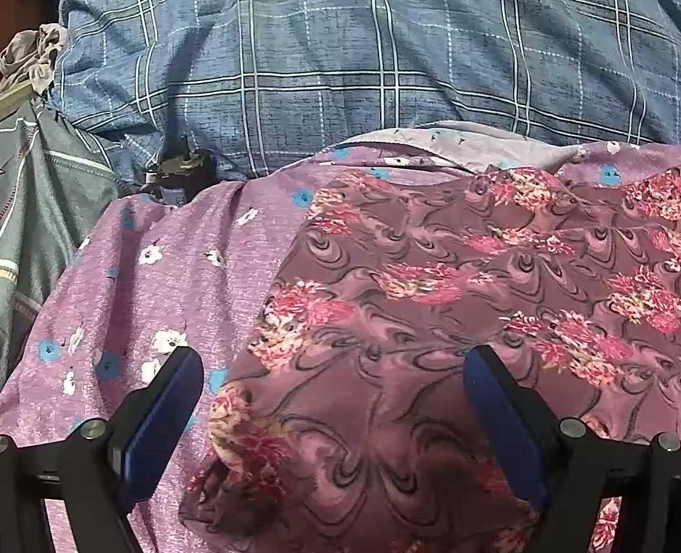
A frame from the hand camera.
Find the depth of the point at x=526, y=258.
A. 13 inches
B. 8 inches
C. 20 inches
B
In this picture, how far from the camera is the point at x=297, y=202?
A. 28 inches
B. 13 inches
B
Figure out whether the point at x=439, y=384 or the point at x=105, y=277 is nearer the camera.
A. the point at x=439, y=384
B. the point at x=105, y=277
A
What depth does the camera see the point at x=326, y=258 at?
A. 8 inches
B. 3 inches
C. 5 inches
A
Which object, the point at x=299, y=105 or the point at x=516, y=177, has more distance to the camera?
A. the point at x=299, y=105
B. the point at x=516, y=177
A
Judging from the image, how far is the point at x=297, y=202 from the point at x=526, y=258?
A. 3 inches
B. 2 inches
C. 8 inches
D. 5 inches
C
